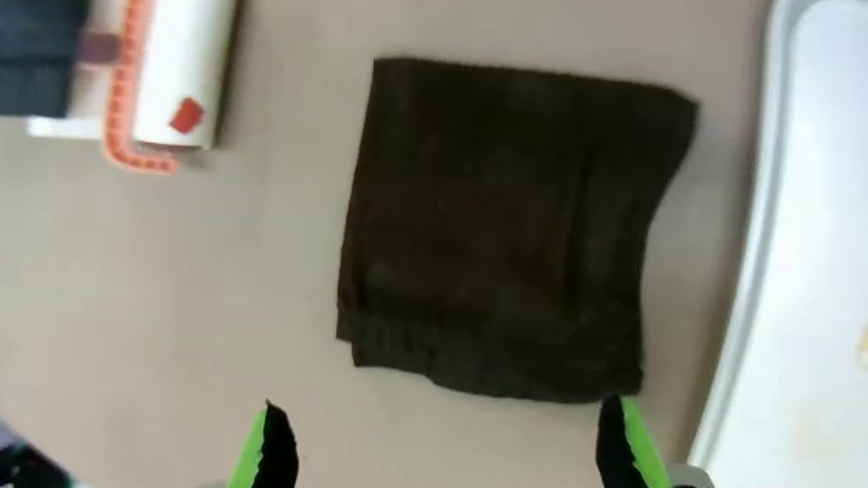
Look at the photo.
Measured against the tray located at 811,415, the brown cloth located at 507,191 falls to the left in the image.
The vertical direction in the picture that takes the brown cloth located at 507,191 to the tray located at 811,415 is down.
